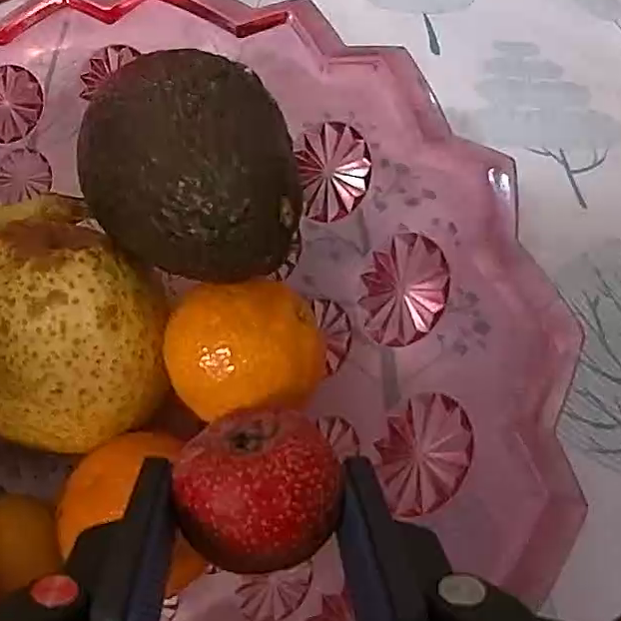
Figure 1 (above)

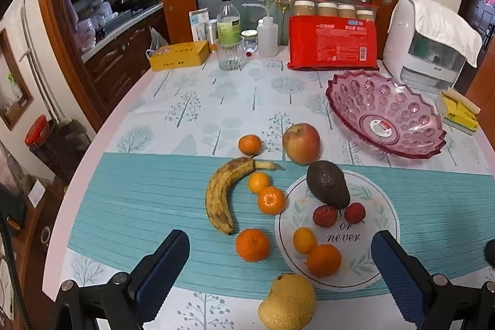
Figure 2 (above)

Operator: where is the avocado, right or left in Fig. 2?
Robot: right
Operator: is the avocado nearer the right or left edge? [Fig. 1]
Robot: left
